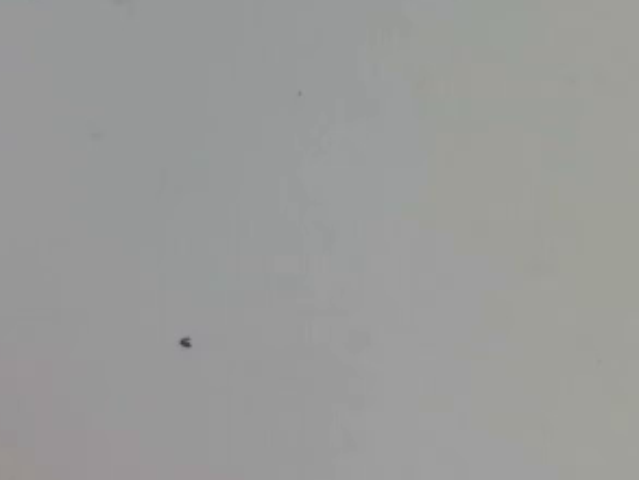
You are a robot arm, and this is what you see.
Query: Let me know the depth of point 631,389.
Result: 271 millimetres
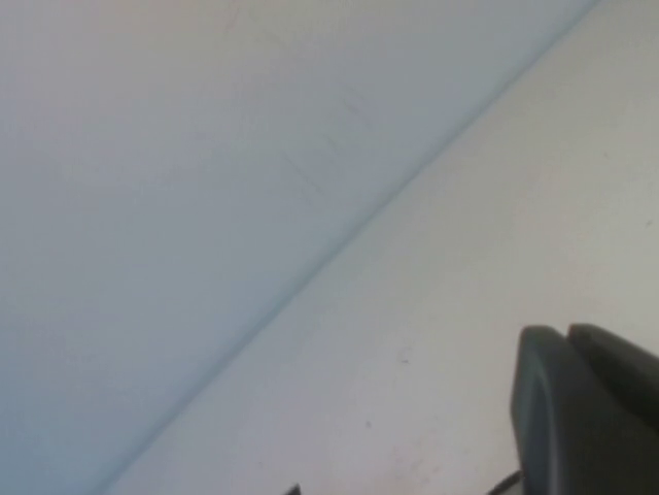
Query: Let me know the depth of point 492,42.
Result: 716 millimetres
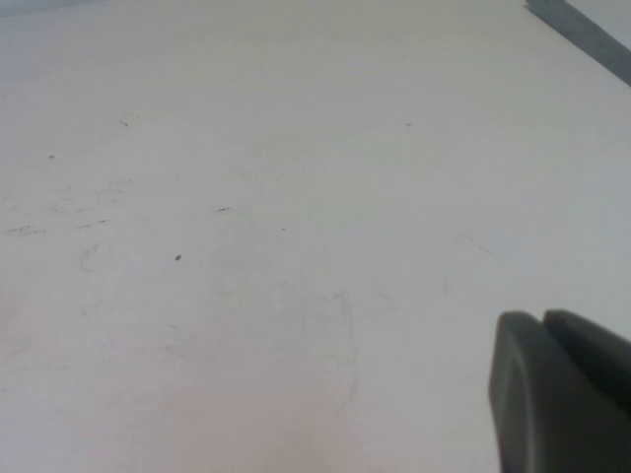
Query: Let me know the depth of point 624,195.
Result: 342 millimetres
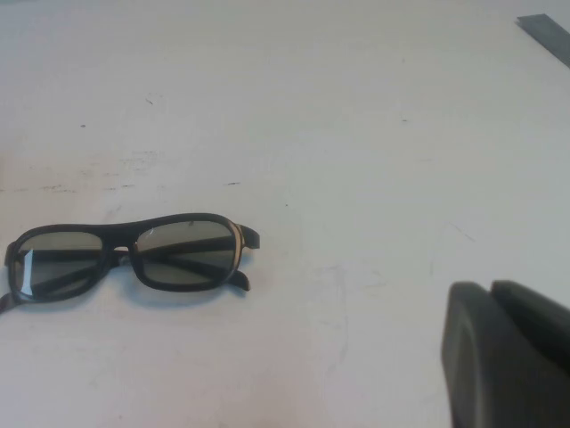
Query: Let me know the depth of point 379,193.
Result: 366 millimetres
